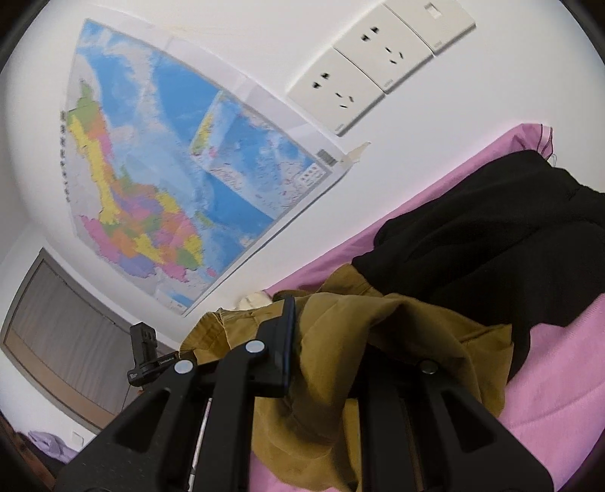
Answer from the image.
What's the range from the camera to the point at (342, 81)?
18.1 centimetres
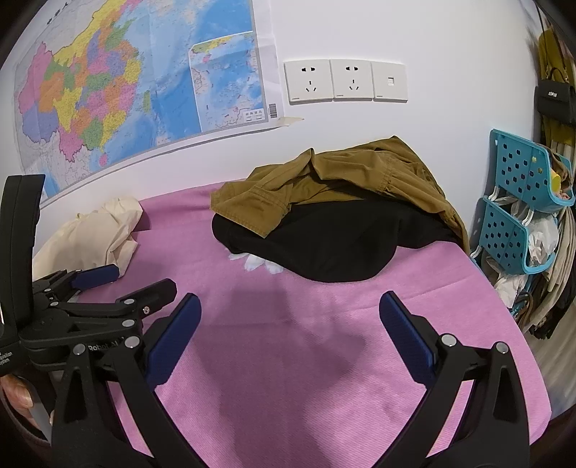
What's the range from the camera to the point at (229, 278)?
32.2 centimetres
